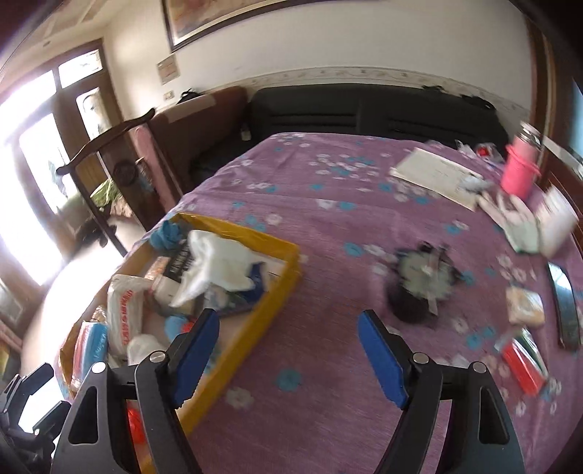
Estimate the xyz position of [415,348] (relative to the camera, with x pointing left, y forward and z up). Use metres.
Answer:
(-0.128, 0.183, -0.097)

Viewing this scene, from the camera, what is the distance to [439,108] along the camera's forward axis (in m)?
0.92

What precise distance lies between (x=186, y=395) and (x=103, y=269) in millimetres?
2204

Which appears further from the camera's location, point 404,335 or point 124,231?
point 124,231

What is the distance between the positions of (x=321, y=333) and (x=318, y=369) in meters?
0.04

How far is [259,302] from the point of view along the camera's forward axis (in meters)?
0.20

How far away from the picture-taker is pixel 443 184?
36.1 cm

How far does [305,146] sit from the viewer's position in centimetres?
56.3

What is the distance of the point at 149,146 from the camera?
3.335 feet

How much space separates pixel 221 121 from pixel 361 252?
1.53 metres

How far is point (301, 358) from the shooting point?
0.20m

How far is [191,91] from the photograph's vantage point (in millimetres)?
1637

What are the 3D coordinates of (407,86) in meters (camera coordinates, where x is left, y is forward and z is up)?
(-0.808, 1.044, 1.113)

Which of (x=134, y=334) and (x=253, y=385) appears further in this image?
(x=134, y=334)

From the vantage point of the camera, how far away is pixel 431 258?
190 mm

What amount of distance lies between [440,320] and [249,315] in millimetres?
213

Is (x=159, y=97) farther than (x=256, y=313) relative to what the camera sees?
Yes
